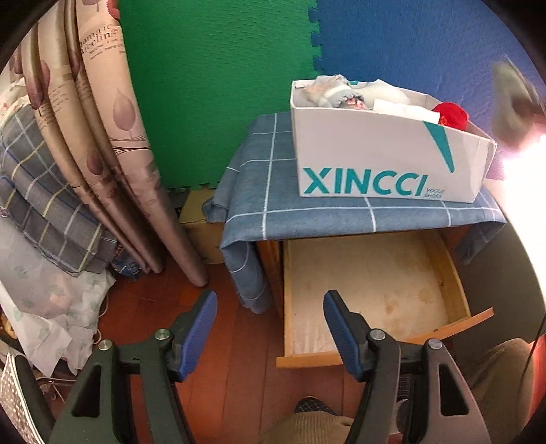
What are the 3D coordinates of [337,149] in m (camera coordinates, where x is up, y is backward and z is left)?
(0.086, -0.194, -0.069)

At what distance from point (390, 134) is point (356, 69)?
384mm

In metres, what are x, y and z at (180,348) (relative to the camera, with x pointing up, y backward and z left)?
(-0.043, -0.065, 0.033)

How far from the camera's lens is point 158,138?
22.35 inches

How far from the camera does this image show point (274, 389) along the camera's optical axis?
1.525 feet

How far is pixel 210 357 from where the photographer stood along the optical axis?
546mm

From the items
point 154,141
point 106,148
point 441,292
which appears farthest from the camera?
point 154,141

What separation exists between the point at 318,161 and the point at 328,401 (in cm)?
57.4

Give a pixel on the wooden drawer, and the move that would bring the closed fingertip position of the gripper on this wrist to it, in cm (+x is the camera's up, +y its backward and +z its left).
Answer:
[369,297], offset (-8.8, -23.5, -19.4)

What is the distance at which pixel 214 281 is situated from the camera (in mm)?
722

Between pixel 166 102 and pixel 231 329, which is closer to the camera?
pixel 166 102

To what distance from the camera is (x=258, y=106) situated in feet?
1.610

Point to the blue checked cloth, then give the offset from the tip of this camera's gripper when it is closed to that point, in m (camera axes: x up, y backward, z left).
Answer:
(266,191), offset (0.090, -0.134, 0.003)

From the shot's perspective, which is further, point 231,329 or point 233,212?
point 231,329

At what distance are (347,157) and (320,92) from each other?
8.5 cm

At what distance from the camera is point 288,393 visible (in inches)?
17.80

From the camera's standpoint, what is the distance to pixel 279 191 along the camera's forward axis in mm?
261

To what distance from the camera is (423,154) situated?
16.9cm

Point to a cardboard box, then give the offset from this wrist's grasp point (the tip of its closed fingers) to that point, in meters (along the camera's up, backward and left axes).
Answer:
[198, 222], offset (0.070, -0.471, 0.212)

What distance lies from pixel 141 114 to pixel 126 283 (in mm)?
696
